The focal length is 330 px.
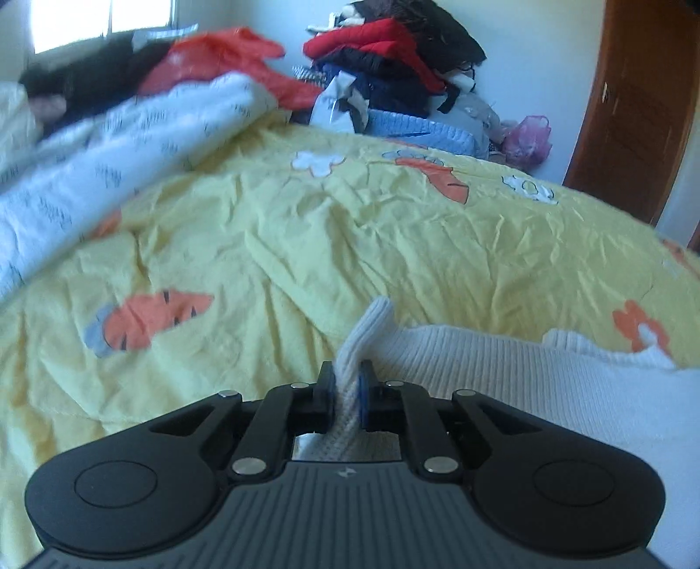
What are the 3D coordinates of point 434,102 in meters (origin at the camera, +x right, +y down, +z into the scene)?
(0.446, -0.958, 1.434)

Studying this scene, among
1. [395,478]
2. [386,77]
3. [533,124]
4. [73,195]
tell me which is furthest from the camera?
[533,124]

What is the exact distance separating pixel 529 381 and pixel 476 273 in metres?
0.123

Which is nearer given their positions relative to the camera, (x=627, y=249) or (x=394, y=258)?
(x=394, y=258)

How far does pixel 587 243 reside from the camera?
0.336 m

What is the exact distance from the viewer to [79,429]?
121mm

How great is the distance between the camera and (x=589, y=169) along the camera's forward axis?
5.459ft

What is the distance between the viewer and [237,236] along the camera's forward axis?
258 mm

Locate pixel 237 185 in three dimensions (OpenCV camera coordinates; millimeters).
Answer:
(-103, -100, 289)

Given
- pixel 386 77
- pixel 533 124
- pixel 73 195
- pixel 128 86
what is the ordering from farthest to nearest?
pixel 533 124, pixel 386 77, pixel 128 86, pixel 73 195

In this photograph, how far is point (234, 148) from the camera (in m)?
0.384

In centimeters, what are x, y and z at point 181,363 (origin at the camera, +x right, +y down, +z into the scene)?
(-9.3, 4.1, 16.6)

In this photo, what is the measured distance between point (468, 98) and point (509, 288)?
1.634m

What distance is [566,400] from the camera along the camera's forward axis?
0.478ft

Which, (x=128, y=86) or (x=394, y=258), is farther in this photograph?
(x=128, y=86)

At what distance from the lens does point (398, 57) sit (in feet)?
3.837

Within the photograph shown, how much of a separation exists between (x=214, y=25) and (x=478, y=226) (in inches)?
102.51

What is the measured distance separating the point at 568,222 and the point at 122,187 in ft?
1.730

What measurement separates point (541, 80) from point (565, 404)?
2242 millimetres

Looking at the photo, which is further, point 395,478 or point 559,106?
point 559,106

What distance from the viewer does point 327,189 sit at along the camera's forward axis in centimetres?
32.6

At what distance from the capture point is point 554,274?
27.7 centimetres

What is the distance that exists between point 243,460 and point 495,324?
0.662ft
